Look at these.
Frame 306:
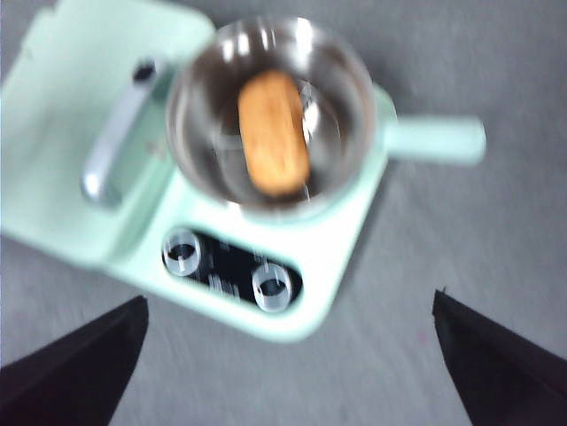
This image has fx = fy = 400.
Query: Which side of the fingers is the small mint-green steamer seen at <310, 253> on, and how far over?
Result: right by 0.7 inches
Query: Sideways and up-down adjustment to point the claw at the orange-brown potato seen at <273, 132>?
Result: left by 0.5 inches and up by 0.8 inches
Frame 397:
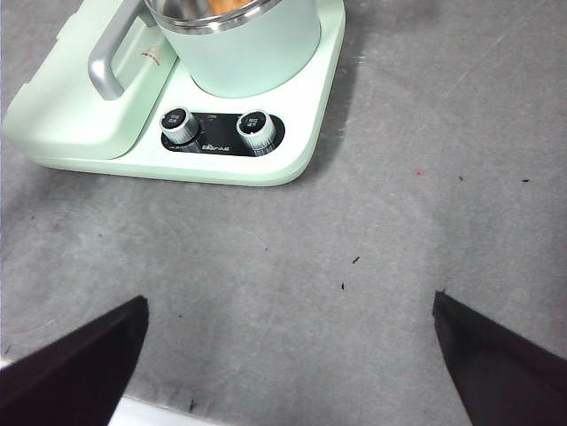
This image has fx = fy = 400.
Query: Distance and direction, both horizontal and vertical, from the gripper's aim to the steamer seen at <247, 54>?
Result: left by 1.6 inches and up by 2.9 inches
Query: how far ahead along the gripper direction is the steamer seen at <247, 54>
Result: ~11.5 inches
